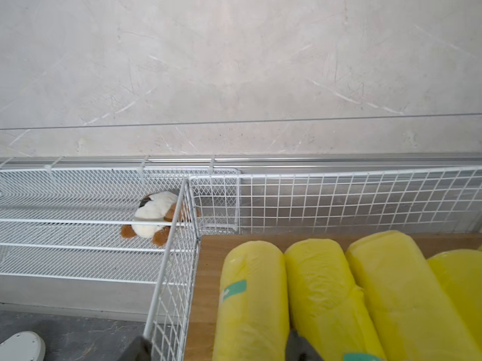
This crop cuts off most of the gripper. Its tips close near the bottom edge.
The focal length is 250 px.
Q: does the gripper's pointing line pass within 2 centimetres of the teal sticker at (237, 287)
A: No.
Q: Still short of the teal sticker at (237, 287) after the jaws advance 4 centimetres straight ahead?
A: Yes.
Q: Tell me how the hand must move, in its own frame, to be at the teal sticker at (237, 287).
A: Right by 0.9 centimetres / down by 3.8 centimetres / forward by 6.8 centimetres.
